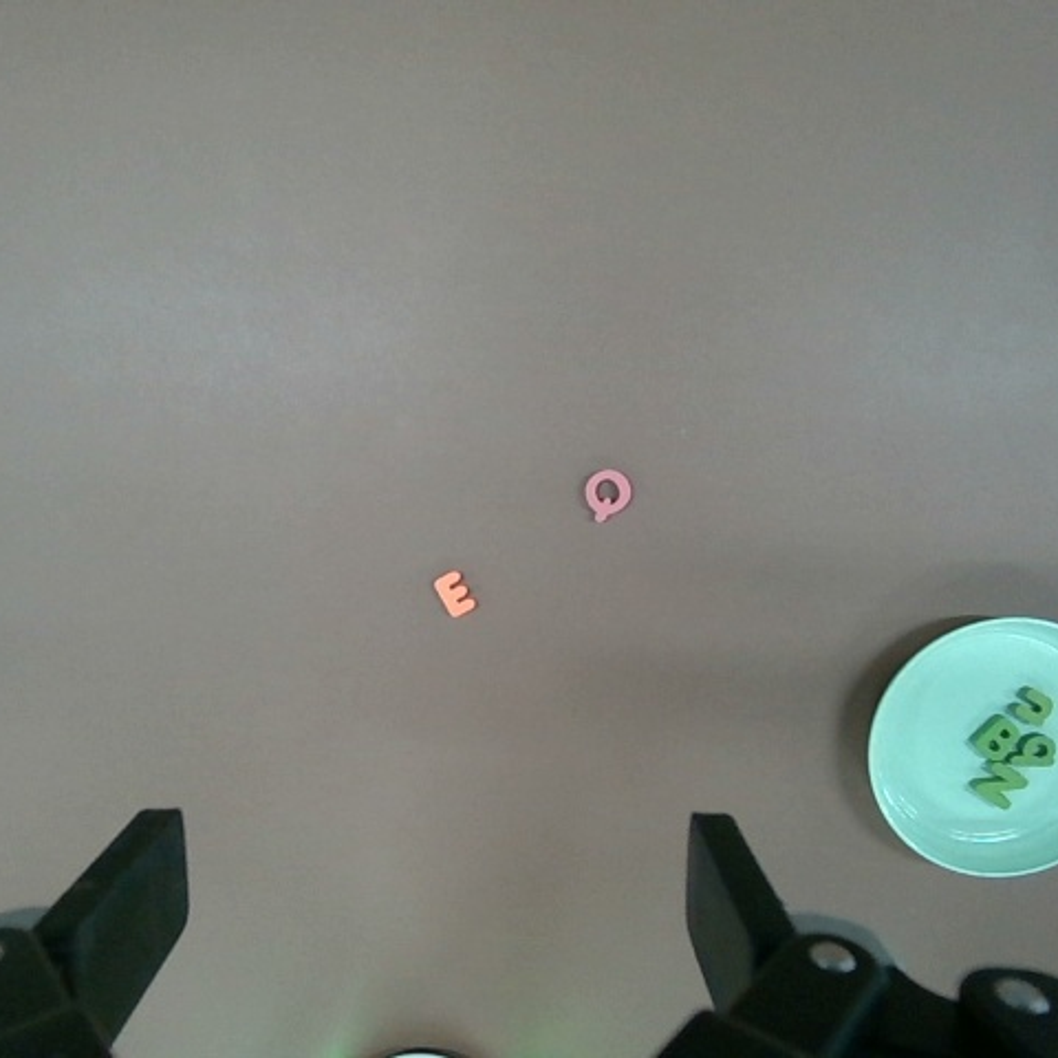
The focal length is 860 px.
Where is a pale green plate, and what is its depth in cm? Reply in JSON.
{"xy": [964, 677], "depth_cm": 63.7}
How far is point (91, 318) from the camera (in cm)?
63.1
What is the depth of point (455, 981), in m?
0.690
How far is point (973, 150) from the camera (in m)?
0.593
